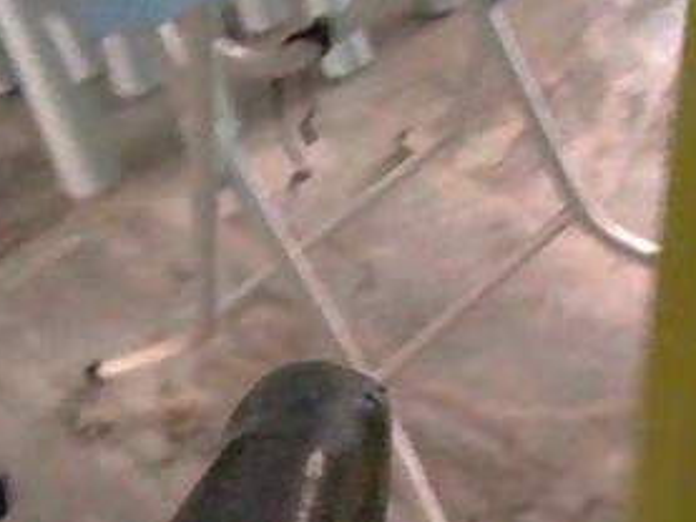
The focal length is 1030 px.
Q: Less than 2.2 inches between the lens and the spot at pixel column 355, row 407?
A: No.
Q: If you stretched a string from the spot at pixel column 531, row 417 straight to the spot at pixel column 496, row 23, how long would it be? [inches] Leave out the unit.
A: 16.1
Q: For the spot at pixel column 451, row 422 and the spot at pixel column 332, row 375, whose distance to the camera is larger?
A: spot at pixel column 451, row 422
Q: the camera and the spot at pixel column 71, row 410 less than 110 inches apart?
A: Yes.
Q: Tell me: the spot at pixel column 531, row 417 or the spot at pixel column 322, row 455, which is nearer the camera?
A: spot at pixel column 322, row 455
